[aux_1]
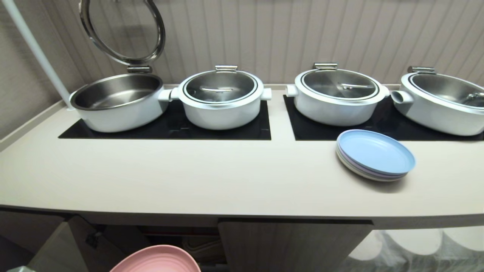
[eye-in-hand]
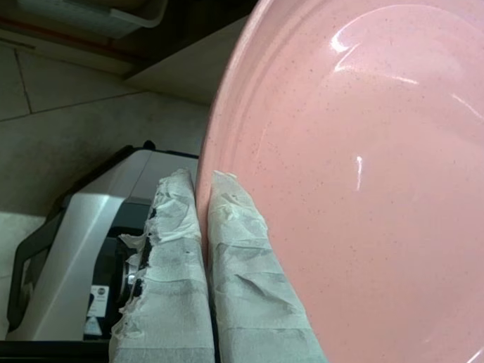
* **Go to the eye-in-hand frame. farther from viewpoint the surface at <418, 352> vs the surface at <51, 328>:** surface at <51, 328>
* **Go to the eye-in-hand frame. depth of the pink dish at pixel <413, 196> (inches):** 7.2
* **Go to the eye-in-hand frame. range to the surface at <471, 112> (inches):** 7.5
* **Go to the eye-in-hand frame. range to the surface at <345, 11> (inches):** 6.3
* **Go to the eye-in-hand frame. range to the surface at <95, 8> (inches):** 28.3
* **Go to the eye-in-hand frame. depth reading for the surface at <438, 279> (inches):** 7.5
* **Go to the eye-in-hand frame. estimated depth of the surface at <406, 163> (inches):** 7.1
